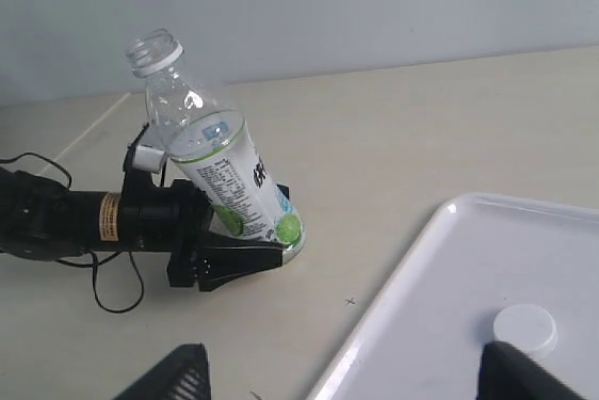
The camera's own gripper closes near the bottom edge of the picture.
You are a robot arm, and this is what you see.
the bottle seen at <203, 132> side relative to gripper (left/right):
left
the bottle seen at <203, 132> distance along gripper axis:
29.8cm
